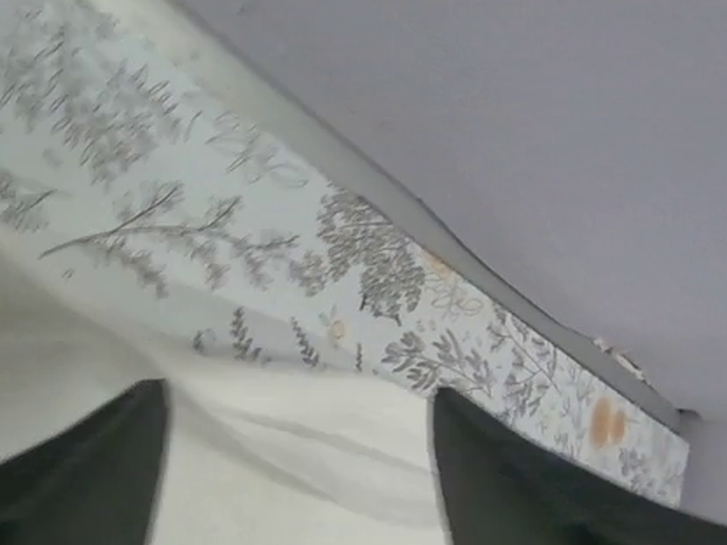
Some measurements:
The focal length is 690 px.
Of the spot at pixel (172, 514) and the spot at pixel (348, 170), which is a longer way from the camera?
The spot at pixel (348, 170).
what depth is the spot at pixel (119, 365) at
Approx. 8.0 inches.
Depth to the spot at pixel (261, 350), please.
Approx. 9.7 inches.
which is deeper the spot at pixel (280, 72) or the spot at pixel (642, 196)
The spot at pixel (642, 196).
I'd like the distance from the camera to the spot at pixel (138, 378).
Approx. 8.2 inches.
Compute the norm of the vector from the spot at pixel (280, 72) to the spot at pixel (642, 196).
Approx. 6.4 inches.
